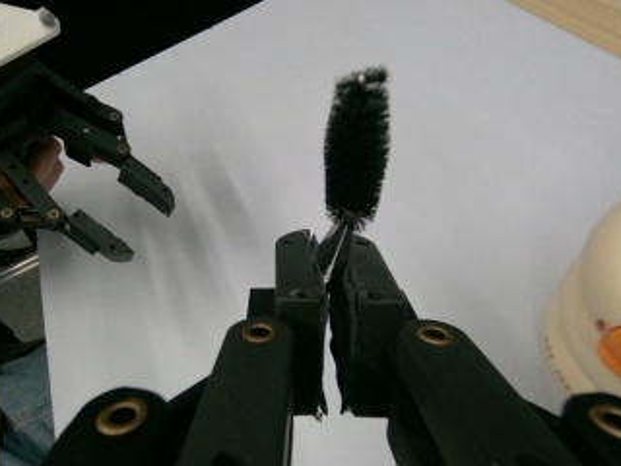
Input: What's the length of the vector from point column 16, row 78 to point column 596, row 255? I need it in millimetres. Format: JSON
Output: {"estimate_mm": 293}
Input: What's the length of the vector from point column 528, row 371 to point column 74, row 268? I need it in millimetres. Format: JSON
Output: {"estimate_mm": 341}
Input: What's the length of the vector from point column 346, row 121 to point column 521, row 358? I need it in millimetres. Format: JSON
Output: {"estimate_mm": 211}
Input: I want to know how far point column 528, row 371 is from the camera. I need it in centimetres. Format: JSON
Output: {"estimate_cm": 23.6}
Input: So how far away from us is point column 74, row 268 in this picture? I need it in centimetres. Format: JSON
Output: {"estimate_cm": 34.6}
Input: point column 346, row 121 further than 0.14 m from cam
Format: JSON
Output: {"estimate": false}
